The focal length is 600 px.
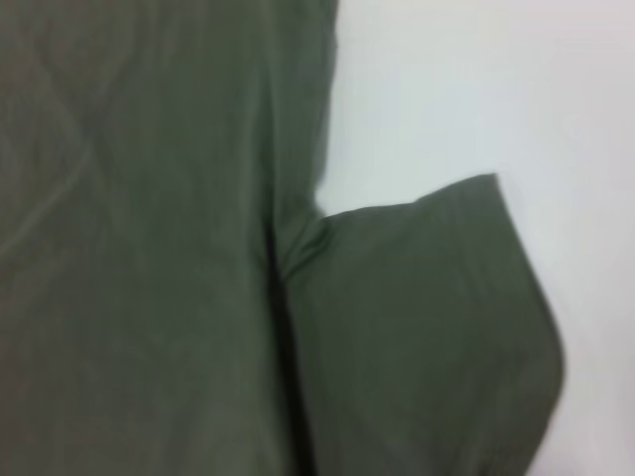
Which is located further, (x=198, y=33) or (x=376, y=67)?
(x=198, y=33)

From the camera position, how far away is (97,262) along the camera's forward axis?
1.049ft

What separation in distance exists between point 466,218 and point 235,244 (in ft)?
0.356

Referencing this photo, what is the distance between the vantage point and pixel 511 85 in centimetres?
26.6

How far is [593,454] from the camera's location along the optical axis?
0.200 meters

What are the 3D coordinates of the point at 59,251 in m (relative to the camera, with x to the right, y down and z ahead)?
(-0.146, 0.006, 0.335)

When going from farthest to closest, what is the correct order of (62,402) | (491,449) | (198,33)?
(198,33)
(62,402)
(491,449)

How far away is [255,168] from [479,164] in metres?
0.110

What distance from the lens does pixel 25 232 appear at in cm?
35.3

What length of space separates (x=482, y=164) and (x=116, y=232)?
19.2cm

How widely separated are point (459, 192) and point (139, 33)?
246 millimetres

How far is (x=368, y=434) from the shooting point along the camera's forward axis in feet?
0.733

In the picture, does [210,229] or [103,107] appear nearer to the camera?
[210,229]

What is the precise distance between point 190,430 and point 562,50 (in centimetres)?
22.8

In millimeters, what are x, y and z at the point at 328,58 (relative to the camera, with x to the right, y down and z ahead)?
(3, -95, 314)

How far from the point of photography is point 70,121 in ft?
1.244

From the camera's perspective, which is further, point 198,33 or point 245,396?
point 198,33

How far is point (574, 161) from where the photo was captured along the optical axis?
0.794ft

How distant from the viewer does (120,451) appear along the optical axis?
10.39 inches

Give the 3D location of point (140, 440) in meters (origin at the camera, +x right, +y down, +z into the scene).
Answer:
(-0.079, 0.087, 0.262)

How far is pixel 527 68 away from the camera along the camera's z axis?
0.875ft

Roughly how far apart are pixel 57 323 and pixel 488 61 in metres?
0.249

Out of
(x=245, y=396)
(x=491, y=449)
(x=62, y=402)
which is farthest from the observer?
(x=62, y=402)
